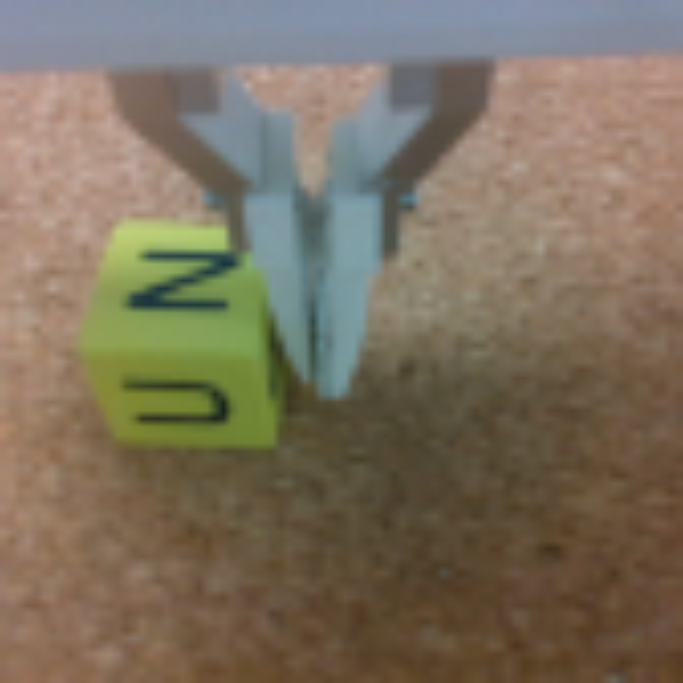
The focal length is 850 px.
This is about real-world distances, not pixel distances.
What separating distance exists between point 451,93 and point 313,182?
11.0 cm

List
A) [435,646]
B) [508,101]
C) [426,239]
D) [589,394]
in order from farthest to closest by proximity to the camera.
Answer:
[508,101]
[426,239]
[589,394]
[435,646]

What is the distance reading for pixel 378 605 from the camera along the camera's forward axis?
164 mm

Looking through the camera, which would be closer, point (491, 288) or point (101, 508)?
point (101, 508)

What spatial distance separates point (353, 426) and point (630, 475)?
0.193 ft

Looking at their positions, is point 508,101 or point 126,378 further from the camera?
point 508,101

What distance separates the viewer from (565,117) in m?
0.249

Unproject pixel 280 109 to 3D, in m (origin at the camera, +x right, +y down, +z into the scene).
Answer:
(-0.021, -0.070, 0.255)

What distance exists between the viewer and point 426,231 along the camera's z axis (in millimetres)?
223

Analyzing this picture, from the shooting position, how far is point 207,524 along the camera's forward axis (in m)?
0.175

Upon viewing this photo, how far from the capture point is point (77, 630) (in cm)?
16.3

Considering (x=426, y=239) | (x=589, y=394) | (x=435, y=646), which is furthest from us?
(x=426, y=239)

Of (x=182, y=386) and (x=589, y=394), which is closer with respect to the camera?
(x=182, y=386)

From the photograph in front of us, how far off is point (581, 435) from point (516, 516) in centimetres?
2.5

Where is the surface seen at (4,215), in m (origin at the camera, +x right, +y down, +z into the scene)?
(-0.093, -0.034, 0.231)

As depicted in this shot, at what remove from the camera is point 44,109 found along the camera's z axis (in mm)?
258

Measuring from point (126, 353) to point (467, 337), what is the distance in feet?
0.267

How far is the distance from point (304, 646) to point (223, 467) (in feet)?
0.138

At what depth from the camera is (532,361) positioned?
197 millimetres

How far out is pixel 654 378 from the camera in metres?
0.193

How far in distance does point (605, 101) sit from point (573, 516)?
135mm

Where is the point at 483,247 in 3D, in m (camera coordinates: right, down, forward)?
(0.034, -0.024, 0.219)

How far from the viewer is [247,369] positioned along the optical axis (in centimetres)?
16.1
